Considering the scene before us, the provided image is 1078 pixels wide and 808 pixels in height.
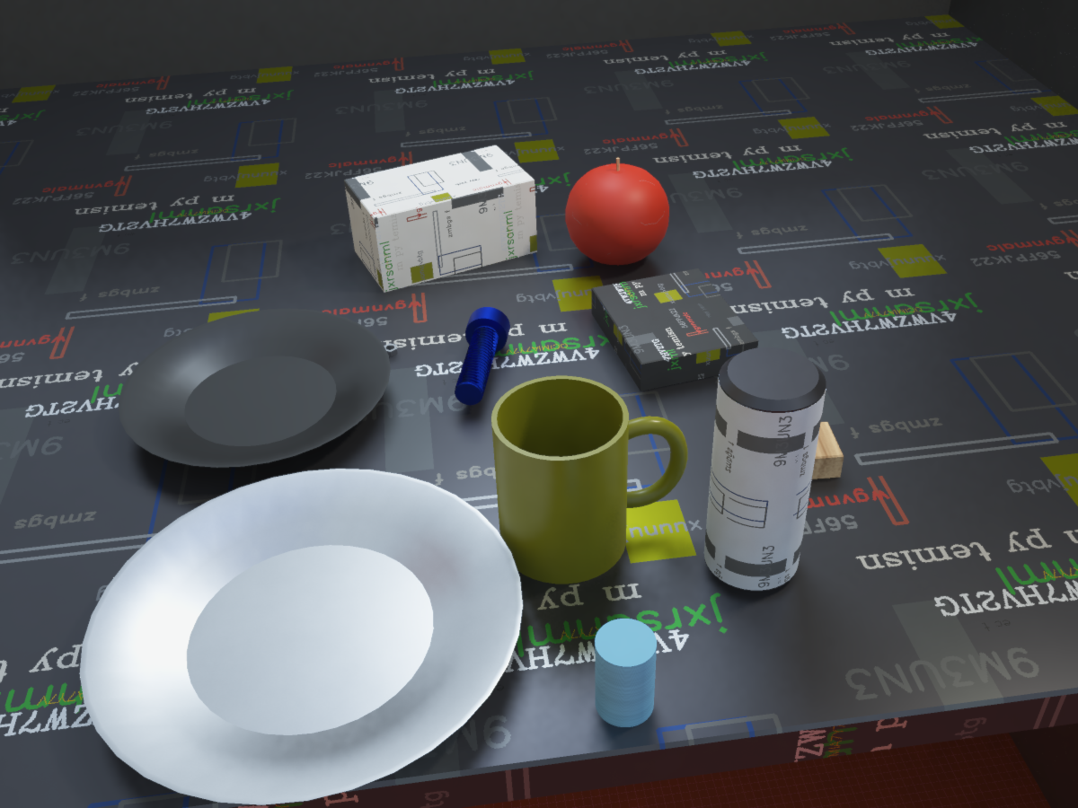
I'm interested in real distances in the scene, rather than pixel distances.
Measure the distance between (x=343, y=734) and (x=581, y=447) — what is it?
21.4 centimetres

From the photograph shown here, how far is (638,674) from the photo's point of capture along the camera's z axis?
51.6cm

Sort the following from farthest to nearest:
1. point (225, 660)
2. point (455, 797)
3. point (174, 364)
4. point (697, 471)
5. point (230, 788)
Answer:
point (174, 364) > point (697, 471) > point (225, 660) > point (455, 797) > point (230, 788)

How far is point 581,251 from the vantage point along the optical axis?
34.86 inches

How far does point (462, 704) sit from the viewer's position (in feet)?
1.74

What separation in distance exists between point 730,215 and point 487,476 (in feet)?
1.30

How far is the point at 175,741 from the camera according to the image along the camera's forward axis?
526mm

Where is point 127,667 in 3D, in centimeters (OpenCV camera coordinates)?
(-21.2, 13.6, 56.1)

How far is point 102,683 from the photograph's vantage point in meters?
0.55

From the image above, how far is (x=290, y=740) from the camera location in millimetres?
533

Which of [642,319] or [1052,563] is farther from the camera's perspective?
[642,319]

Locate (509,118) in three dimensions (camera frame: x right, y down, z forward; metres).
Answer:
(-0.031, -0.302, 1.148)

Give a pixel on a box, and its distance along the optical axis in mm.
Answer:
(670, 328), 776 mm

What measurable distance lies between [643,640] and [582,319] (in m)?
0.36

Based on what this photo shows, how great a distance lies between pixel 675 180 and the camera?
40.04 inches

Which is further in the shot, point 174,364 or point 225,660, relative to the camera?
point 174,364

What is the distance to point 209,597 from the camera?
0.61 m

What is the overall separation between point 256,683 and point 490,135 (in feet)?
2.30

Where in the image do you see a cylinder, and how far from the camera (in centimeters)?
(624,671), 51.3 centimeters
